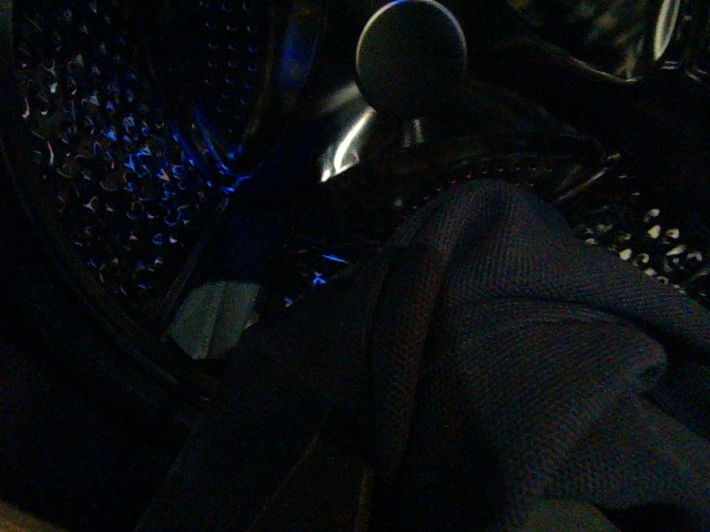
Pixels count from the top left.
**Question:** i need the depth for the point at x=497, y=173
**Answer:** Roughly 0.508 meters.

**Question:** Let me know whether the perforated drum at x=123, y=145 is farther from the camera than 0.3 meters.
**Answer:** Yep

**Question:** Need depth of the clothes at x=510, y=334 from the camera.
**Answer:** Looks like 0.070 meters.

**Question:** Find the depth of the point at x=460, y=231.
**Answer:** 0.083 meters from the camera.

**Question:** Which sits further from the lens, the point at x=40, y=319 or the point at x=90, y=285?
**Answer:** The point at x=90, y=285 is more distant.

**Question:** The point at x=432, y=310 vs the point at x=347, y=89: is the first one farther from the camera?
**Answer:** Nope

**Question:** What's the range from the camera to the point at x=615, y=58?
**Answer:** I'd say 0.437 meters.

